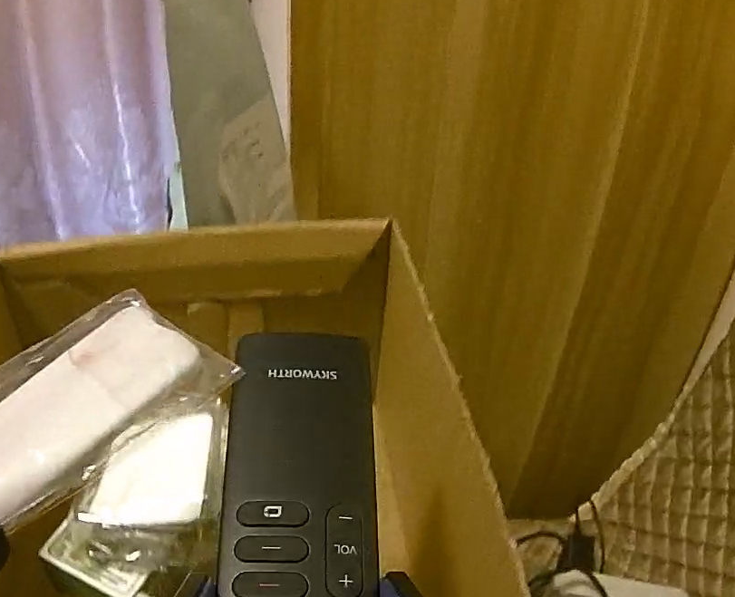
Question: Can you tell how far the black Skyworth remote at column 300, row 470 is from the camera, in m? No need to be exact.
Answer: 0.15 metres.

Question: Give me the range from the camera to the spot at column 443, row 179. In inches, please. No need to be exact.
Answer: 23 inches.

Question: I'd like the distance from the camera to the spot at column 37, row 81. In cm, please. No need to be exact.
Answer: 124 centimetres.

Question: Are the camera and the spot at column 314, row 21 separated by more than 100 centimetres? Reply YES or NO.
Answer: NO.

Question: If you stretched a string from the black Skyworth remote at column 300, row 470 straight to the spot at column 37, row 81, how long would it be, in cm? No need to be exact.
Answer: 136 centimetres.

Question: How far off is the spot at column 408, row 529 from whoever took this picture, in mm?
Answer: 329 millimetres.

